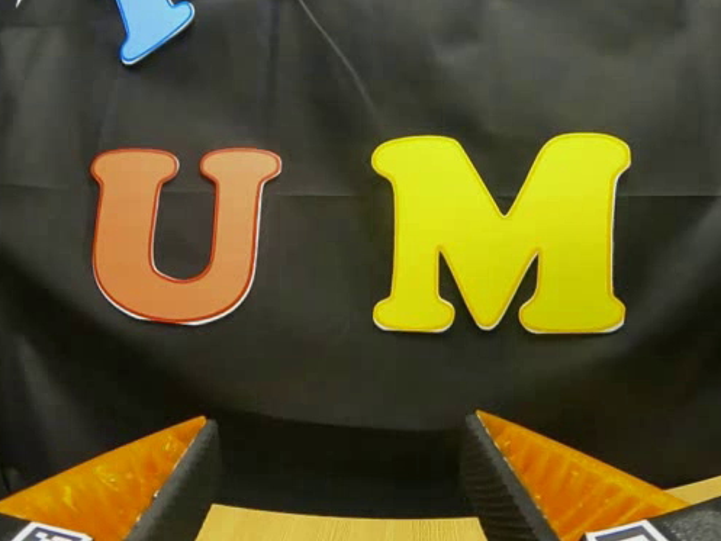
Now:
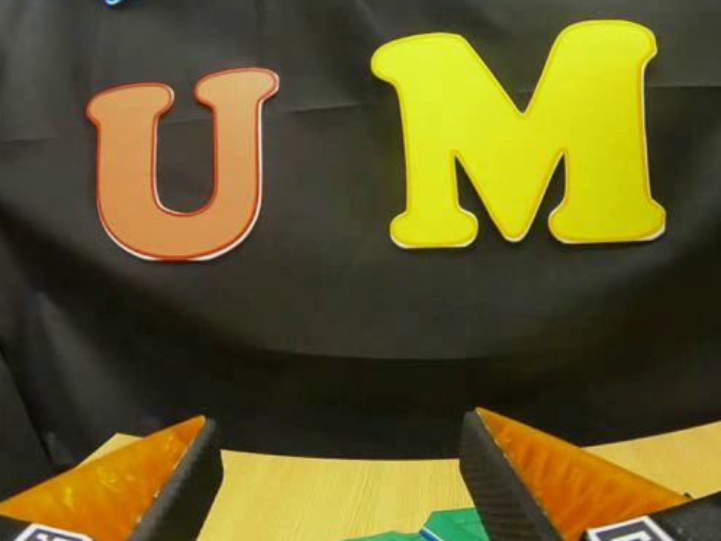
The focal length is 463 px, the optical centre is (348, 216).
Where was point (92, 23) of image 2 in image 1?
[106, 80]
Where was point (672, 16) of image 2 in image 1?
[648, 130]
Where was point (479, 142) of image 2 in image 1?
[462, 239]
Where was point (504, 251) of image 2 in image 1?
[476, 337]
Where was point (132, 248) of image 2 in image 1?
[122, 306]
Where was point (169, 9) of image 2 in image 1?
[183, 78]
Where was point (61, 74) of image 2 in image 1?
[70, 126]
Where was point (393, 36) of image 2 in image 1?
[394, 135]
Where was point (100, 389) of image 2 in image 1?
[70, 435]
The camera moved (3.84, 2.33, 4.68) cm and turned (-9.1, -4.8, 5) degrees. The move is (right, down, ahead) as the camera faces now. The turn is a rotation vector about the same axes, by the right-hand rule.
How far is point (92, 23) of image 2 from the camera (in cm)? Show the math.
Match in image 1: (106, 80)
Lens distortion: too large to triangulate
Depth: about 58.7 cm
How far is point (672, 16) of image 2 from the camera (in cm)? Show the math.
Match in image 1: (648, 130)
Lens distortion: too large to triangulate
Depth: about 38.8 cm
